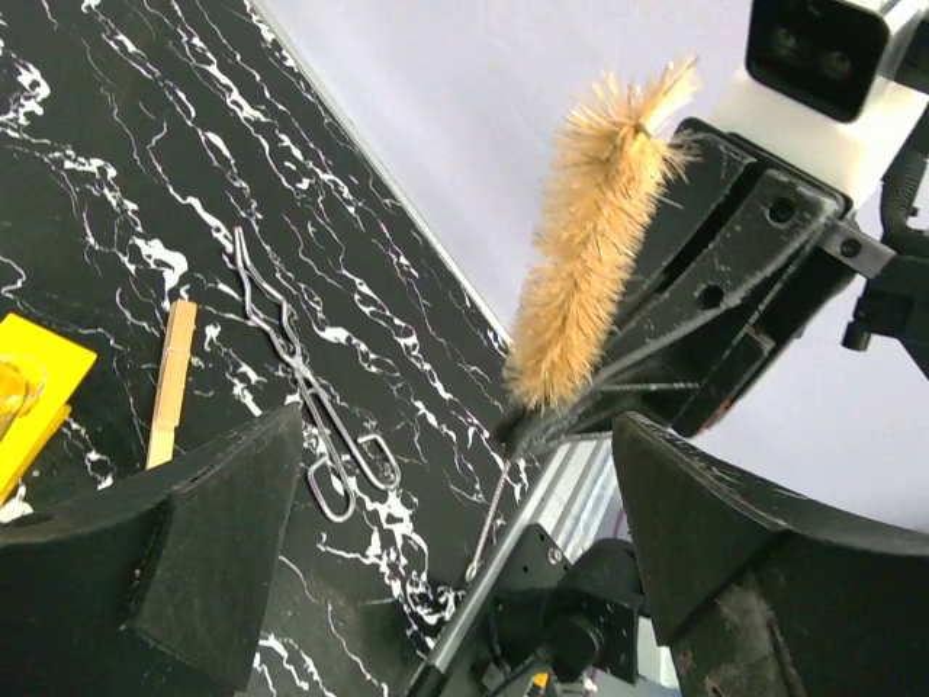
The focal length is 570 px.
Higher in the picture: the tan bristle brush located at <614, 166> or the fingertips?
the tan bristle brush located at <614, 166>
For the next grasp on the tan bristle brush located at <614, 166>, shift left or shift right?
right
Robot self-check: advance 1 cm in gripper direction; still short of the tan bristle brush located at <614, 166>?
yes
